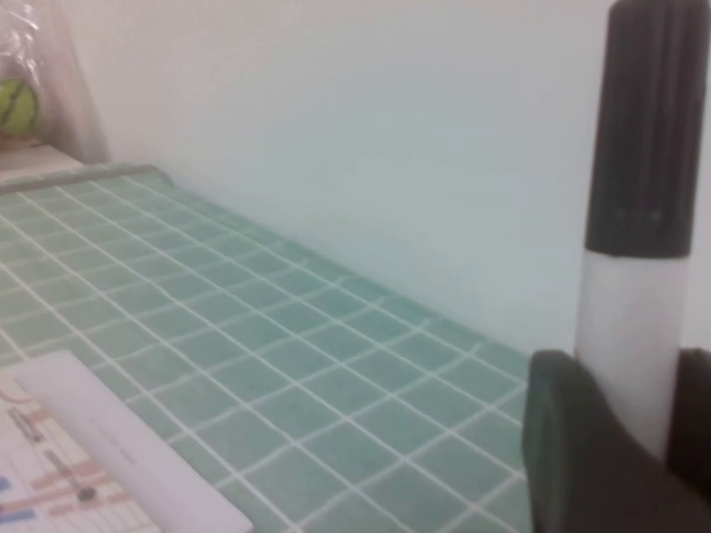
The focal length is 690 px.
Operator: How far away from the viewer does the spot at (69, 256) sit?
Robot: The range from the camera to the spot at (69, 256) is 0.596 meters.
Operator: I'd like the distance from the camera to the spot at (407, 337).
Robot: The z-distance from the camera to the spot at (407, 337) is 0.500 meters.
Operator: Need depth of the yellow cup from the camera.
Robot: I don't see any yellow cup in this image.
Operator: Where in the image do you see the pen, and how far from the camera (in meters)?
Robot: (642, 162), 0.104 meters
